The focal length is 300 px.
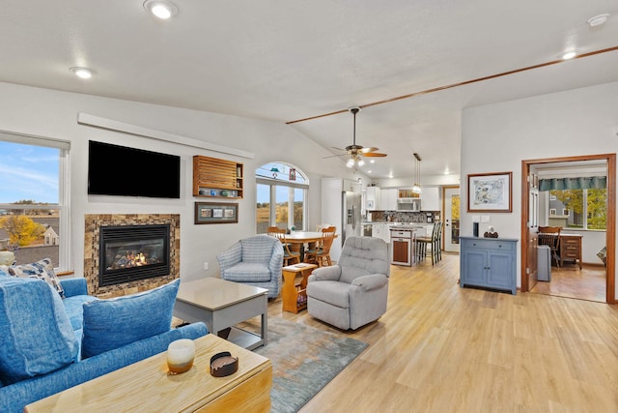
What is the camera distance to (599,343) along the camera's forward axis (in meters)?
2.95

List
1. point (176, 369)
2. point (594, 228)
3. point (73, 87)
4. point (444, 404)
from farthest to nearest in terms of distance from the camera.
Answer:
1. point (594, 228)
2. point (73, 87)
3. point (444, 404)
4. point (176, 369)

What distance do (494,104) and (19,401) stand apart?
239 inches

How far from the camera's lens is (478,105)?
16.5 ft

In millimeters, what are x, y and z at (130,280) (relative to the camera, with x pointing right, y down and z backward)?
(-2388, 984, -4066)

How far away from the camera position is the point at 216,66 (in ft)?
10.4

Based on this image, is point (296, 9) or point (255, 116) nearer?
point (296, 9)

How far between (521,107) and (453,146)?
7.34 ft

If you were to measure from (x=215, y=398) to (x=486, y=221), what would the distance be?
16.7 feet

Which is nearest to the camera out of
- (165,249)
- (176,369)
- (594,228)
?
(176,369)

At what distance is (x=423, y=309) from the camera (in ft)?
12.9

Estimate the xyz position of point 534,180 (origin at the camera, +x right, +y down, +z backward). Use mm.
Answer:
(4035, -467, -5430)

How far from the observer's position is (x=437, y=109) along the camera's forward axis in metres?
5.09

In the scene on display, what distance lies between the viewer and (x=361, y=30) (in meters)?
2.67

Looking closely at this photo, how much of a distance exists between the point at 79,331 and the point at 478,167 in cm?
557

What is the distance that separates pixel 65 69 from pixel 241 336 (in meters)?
3.06

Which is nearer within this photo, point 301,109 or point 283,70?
point 283,70

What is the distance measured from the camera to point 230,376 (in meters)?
1.31

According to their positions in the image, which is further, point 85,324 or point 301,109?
point 301,109

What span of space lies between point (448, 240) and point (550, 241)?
2.84 metres

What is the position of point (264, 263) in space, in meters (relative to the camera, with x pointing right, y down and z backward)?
(-0.67, 0.85, -4.55)

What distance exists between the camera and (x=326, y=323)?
342 cm

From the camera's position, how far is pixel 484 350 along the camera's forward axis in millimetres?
2809
